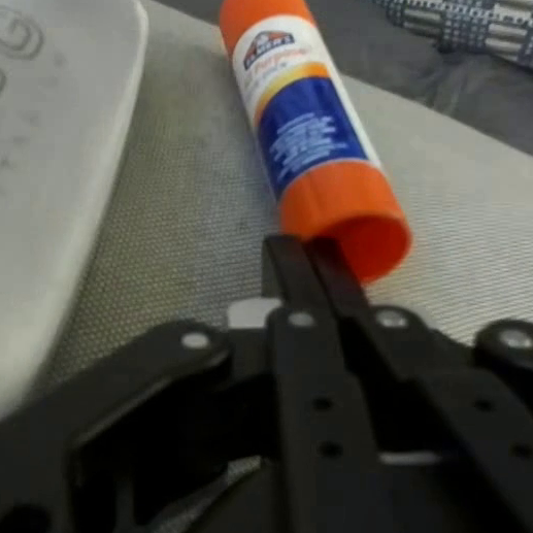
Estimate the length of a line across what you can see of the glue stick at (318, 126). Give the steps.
Real size: about 2.6 cm
Opposite edges: (261, 153), (356, 109)
Apparent size = sqrt((356 - 261)^2 + (153 - 109)^2) = 105 px
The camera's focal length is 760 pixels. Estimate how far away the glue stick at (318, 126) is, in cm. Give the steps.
Depth = focal length * real size / apparent size = 760 * 2.6 / 105 = 18.8 cm
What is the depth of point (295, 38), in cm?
20.7
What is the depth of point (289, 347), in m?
0.117
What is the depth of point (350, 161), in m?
0.171
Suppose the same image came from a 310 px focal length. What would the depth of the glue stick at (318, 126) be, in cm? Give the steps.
Depth = focal length * real size / apparent size = 310 * 2.6 / 105 = 7.7 cm
